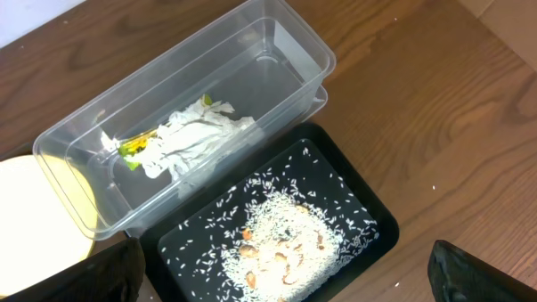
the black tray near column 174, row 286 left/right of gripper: Left
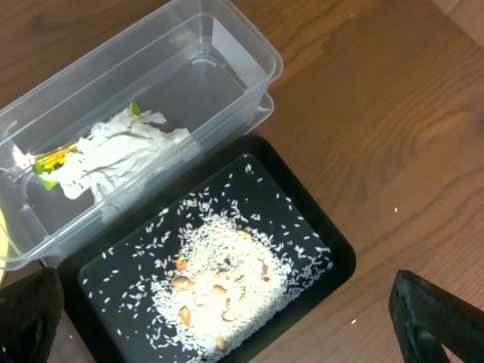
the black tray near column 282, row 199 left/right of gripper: Right
